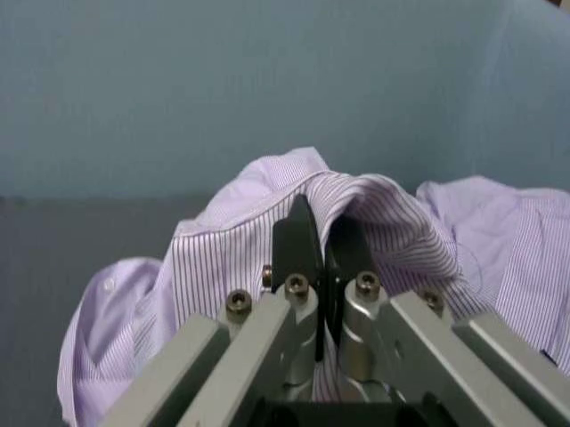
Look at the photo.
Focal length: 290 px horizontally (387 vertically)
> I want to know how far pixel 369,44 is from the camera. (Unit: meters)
0.567
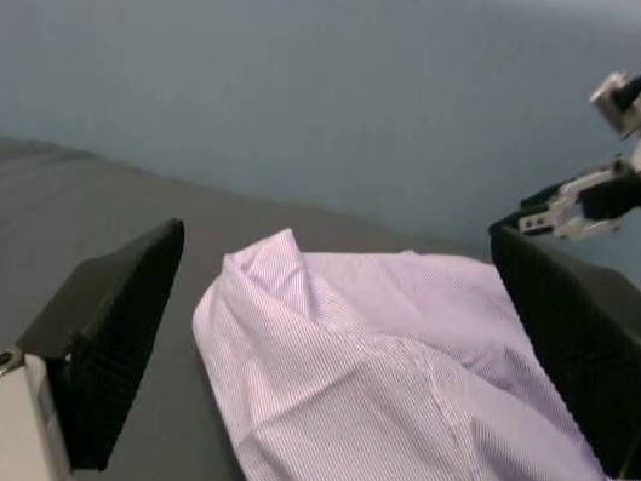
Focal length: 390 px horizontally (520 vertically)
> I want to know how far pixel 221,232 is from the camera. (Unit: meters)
0.635
